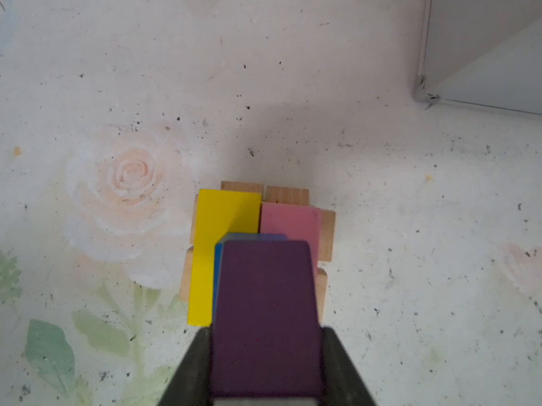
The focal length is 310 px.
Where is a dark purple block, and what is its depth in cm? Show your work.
Pixel: (266, 331)
Endpoints: (215, 319), (317, 320)
Size in pixels = sqrt((317 - 215)**2 + (320 - 319)**2) = 102 px
Real size ~ 2.9 cm
Distance from the camera = focal length * real size / size in pixels = 310 * 2.9 / 102 = 8.8 cm
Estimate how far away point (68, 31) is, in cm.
23.6
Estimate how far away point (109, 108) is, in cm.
23.1
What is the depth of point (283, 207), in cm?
15.0
